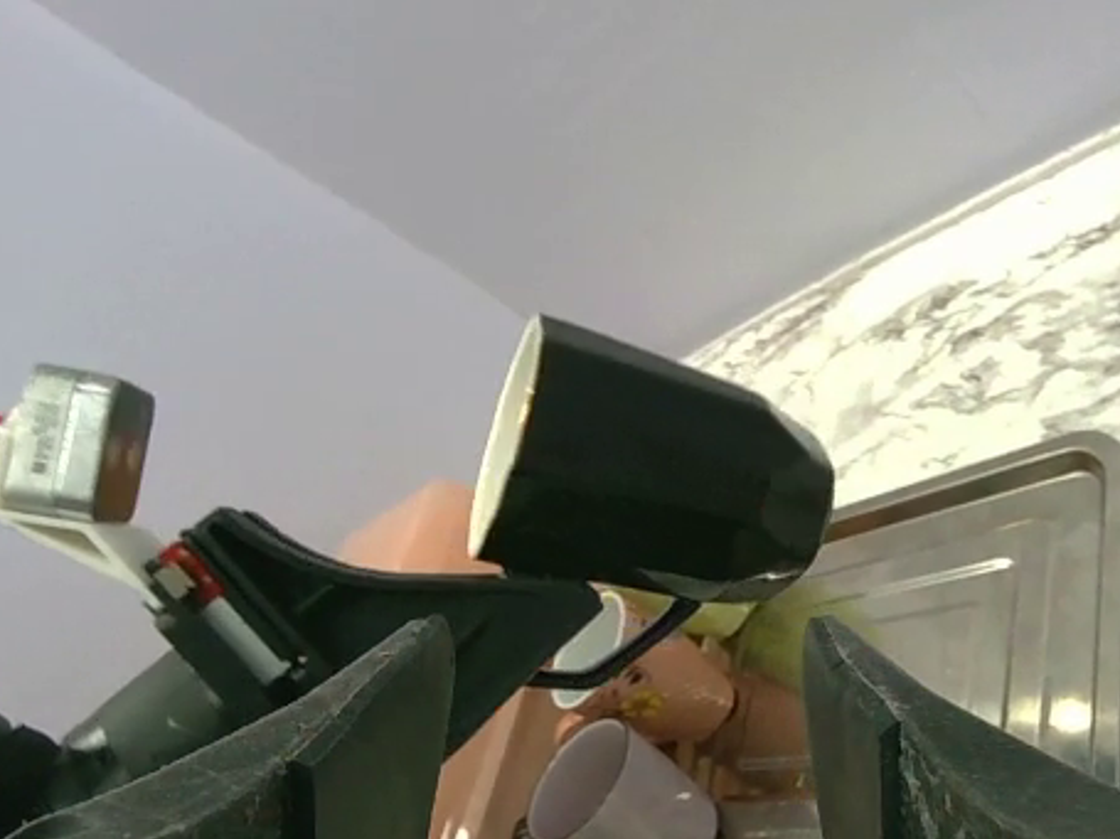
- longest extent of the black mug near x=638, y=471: 11.1 centimetres
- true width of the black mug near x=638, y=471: 7.3 centimetres
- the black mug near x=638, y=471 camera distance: 29.1 centimetres
